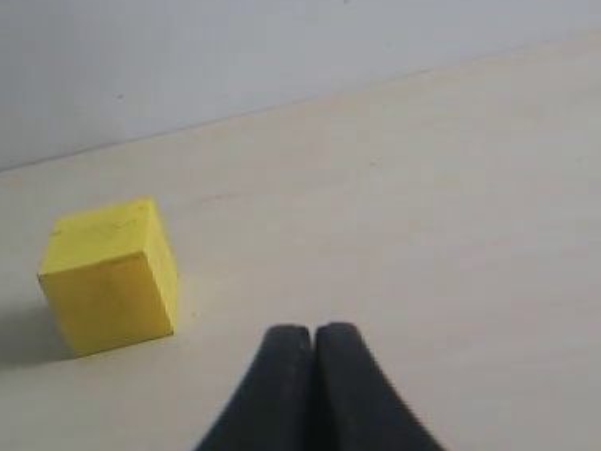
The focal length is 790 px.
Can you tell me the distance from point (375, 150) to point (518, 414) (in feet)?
0.822

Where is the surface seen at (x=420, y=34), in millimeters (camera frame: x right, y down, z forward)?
(94, -150, 613)

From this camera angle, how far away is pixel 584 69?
1.896ft

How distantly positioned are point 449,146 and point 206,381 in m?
0.235

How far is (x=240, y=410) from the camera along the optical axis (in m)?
0.092

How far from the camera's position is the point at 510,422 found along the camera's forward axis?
1.064ft

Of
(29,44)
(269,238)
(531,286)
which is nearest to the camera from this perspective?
(531,286)

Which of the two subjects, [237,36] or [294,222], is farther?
[237,36]

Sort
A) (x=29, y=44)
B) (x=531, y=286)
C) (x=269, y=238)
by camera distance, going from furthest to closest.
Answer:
(x=29, y=44), (x=269, y=238), (x=531, y=286)

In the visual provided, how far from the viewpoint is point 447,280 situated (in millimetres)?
409

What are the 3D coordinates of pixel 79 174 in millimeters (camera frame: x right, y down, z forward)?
(-170, -40, 610)

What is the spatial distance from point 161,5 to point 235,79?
8.2 cm

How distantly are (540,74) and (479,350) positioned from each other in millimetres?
300

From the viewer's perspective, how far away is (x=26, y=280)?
49.6 cm

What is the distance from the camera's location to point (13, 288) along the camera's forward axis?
492mm

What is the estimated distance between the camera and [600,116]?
517 millimetres

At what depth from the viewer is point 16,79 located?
59.6 centimetres

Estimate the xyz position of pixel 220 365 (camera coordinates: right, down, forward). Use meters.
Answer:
(-0.039, 0.067, 0.391)

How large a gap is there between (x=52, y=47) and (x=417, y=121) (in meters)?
0.275

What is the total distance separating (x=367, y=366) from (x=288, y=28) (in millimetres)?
524

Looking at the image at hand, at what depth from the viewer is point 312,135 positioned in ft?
1.898

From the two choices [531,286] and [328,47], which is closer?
[531,286]

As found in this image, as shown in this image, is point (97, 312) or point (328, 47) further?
point (328, 47)
